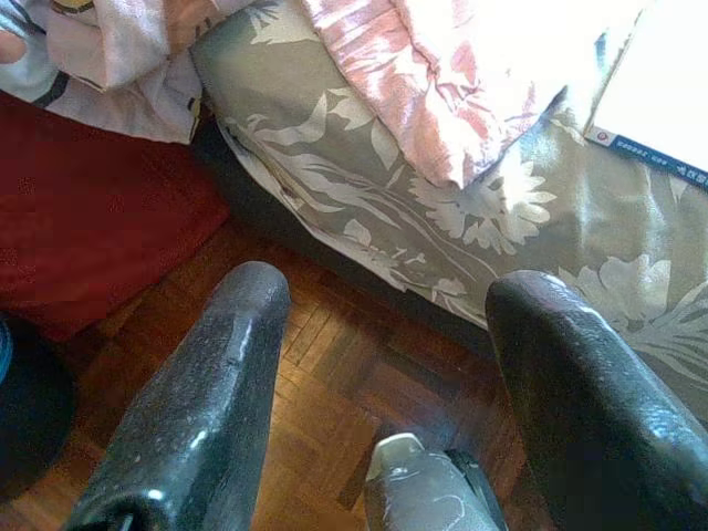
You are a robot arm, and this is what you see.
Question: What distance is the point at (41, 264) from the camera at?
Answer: 22.1 inches

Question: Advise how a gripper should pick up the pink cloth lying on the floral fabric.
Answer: Pinch a raised fold of the pink cloth and lift it slowly so it doesn't drag the fabric beneath it.

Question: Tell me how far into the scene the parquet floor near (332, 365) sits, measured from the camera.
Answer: 27.3 inches

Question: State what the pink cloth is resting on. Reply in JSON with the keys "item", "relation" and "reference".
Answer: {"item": "pink cloth", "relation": "on", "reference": "grey floral fabric"}

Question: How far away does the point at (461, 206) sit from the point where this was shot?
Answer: 14.0 inches

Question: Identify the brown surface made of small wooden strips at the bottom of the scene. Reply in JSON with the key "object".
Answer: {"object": "parquet floor"}

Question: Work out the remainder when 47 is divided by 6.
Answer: The remainder is 5.

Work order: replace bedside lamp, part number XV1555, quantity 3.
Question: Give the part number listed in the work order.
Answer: The part number listed in the work order is XV1555.

